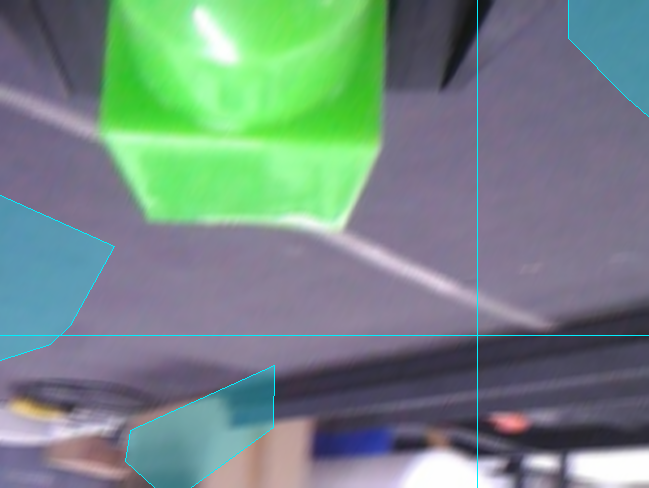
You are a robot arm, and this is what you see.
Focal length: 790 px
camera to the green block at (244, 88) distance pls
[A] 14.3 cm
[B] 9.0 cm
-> [B]
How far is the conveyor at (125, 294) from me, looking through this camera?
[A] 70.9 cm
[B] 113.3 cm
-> [B]
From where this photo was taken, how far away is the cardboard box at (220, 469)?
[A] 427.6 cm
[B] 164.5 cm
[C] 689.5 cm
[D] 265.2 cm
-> [B]
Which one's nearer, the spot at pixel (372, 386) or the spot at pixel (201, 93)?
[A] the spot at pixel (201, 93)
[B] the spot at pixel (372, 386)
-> [A]
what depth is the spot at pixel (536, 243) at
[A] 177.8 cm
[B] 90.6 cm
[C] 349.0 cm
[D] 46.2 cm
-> [B]
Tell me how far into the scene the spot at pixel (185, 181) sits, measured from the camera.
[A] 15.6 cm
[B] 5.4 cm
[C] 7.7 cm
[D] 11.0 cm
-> [D]
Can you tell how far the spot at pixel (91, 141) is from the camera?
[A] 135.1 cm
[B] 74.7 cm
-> [B]
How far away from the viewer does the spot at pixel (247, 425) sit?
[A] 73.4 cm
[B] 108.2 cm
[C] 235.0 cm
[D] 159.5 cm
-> [D]
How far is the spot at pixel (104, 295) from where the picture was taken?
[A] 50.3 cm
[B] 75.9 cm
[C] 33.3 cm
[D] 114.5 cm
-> [D]
